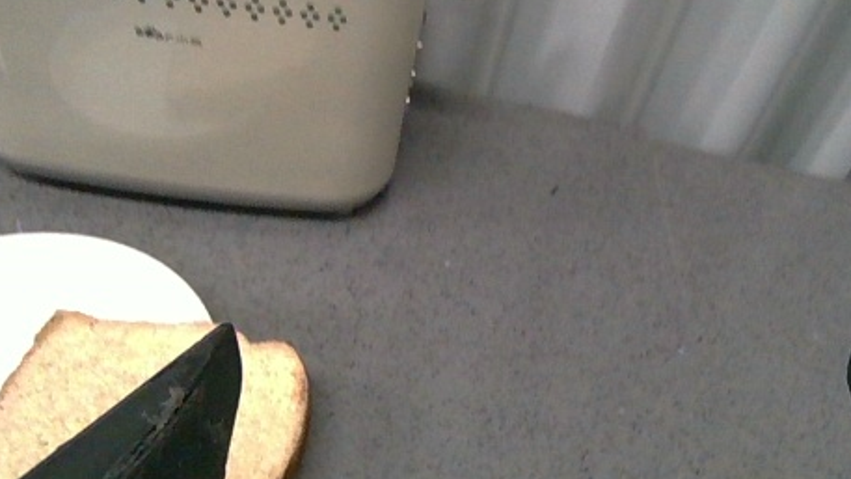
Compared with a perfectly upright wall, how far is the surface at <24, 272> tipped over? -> 56°
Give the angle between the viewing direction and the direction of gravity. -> 47°
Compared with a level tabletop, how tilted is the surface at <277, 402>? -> 11°
